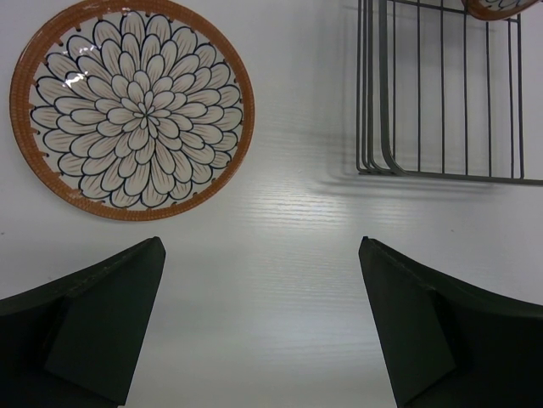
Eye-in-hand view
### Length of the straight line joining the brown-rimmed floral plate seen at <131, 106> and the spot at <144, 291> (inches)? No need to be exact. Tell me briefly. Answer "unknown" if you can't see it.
roughly 10 inches

